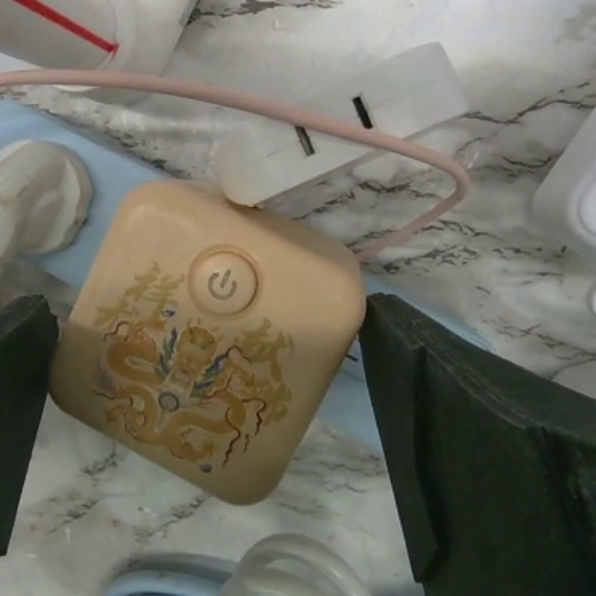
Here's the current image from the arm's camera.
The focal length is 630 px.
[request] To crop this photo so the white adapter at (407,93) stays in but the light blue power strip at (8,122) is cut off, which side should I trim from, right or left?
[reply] left
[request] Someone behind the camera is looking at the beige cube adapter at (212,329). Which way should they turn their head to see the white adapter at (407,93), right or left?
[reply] right
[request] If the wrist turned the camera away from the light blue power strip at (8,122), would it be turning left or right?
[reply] right
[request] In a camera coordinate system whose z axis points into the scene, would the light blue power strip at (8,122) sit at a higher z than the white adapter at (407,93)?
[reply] yes
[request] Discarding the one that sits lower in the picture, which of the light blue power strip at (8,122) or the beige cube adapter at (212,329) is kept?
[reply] the light blue power strip
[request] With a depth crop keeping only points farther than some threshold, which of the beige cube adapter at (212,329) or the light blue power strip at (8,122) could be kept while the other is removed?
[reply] the light blue power strip
